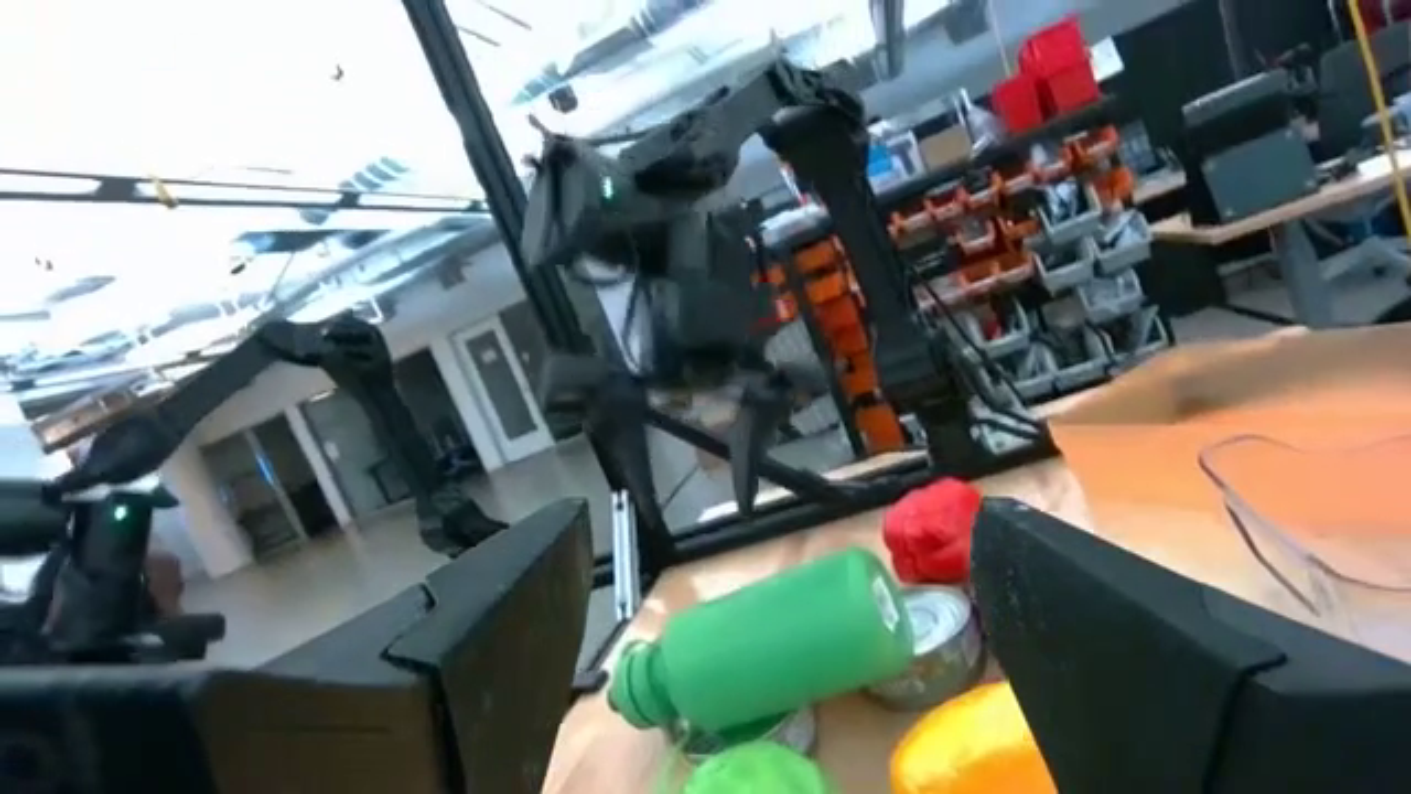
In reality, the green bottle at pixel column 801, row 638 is 7 centimetres wide.
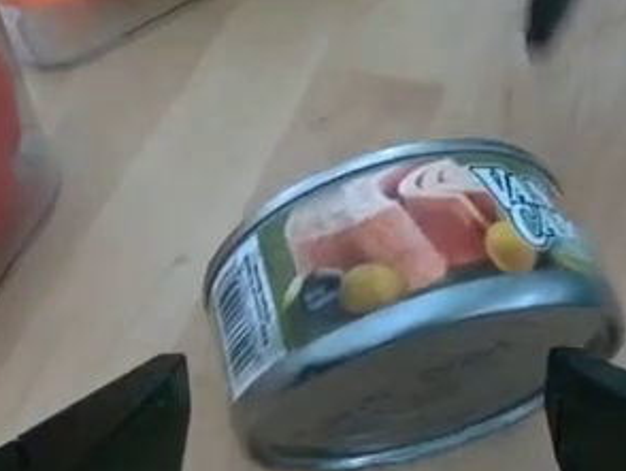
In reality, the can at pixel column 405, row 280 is 8 centimetres wide.
